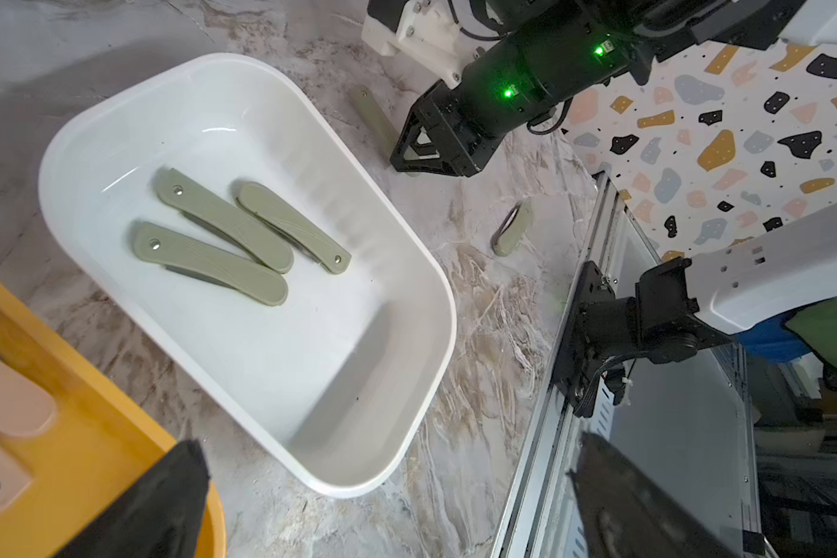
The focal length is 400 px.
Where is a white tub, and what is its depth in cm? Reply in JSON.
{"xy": [323, 369], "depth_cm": 29.1}
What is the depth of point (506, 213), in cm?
49.5
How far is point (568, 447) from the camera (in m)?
0.439
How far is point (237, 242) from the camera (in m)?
0.270
